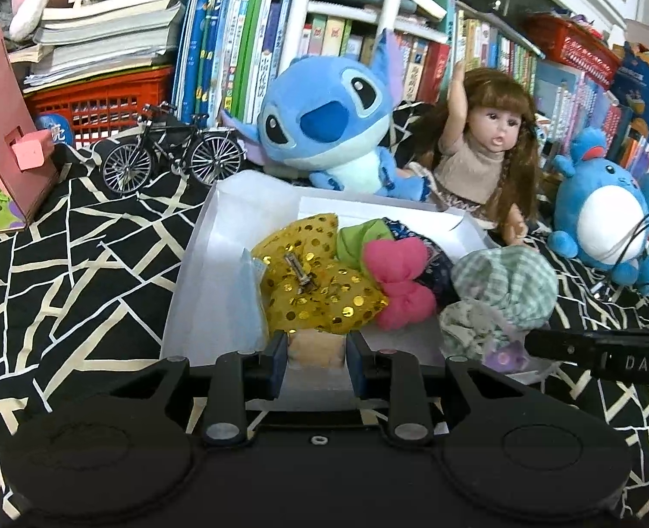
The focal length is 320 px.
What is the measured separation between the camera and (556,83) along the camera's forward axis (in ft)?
1.38

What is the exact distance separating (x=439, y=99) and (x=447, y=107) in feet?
0.17

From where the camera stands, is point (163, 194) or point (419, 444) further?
point (163, 194)

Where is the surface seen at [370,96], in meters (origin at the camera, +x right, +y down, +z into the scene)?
(0.046, -0.166, 0.287)

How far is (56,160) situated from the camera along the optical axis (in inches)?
11.59

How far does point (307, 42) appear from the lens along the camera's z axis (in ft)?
1.12

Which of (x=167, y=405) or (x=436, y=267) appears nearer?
(x=167, y=405)

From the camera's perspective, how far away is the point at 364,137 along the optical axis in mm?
306

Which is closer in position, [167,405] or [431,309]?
[167,405]

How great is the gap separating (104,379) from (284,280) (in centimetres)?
14.0

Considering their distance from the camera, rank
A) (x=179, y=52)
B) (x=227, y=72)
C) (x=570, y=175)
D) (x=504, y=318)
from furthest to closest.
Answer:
1. (x=570, y=175)
2. (x=227, y=72)
3. (x=179, y=52)
4. (x=504, y=318)

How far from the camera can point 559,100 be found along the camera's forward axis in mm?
409

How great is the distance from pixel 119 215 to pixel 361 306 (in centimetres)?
26.8

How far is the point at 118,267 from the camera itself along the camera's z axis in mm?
234

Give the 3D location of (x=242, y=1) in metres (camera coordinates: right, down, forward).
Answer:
(-0.096, -0.312, 0.279)

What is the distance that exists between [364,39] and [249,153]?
22.9 cm

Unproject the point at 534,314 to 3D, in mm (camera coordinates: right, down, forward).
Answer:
(142, 34, 182)

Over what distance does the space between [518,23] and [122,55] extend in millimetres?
779

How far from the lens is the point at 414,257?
20.4 centimetres

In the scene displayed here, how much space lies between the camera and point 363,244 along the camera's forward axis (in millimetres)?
214

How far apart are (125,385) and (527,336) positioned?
223 mm

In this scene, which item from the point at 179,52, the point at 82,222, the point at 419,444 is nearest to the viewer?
the point at 419,444

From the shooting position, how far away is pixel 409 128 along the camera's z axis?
0.41m
